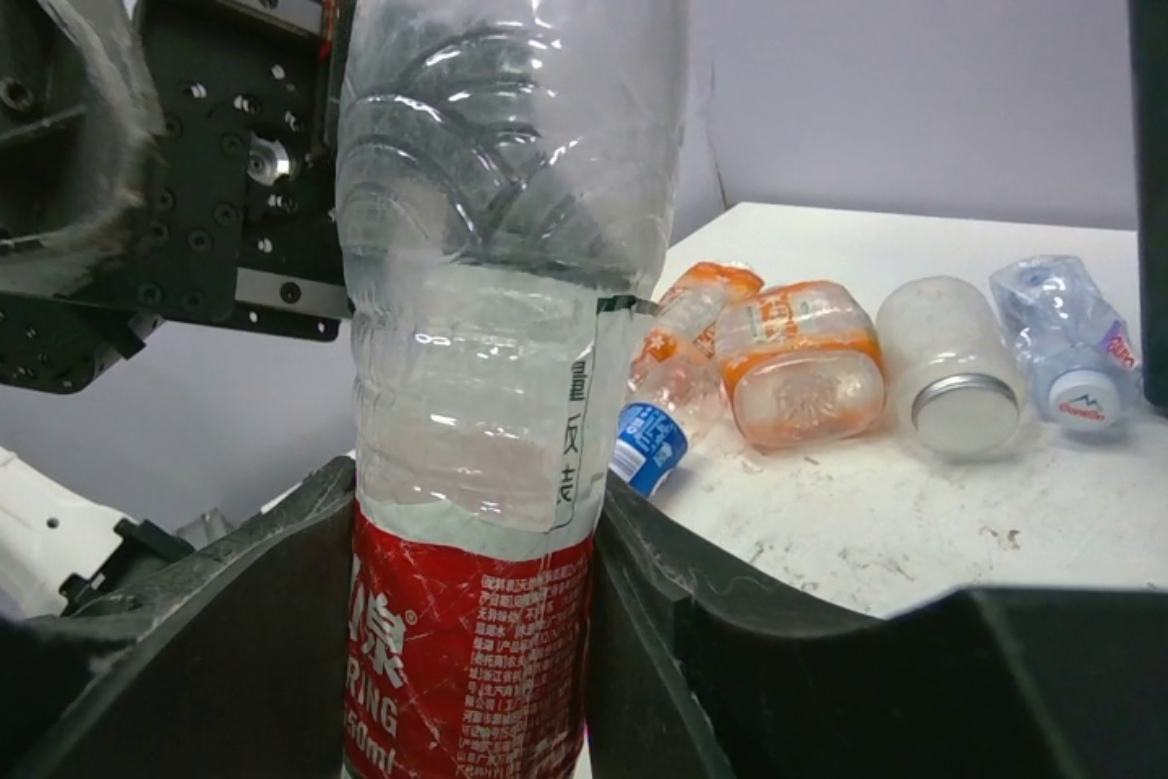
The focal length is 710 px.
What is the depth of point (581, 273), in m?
0.094
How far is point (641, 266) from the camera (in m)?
0.098
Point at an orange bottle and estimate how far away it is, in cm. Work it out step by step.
Pixel: (800, 365)
Edges: (722, 380), (877, 349)
Span in the image = √((877 − 722)² + (380 − 349)²) = 158 px
Physical span ≈ 10.0 cm
Depth = focal length × physical span / span in the image = 710 × 10.0 / 158 = 44.9 cm
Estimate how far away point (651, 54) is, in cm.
9.6
